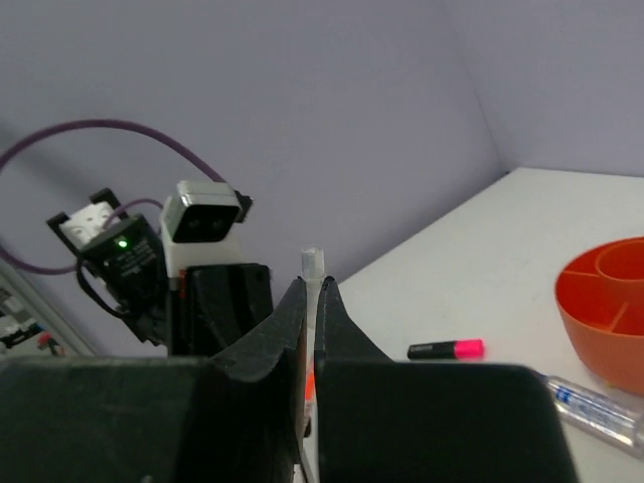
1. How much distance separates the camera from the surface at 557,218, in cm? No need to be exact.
The camera is 68 cm from the surface at 557,218.
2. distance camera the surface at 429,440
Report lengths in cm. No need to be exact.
Somewhere near 3 cm.
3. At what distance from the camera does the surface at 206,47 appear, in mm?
Maybe 721 mm.
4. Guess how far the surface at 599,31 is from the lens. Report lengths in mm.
Somewhere near 594 mm.
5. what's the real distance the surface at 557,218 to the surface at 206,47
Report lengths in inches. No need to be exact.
28 in or so.
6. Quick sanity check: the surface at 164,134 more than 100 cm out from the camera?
no
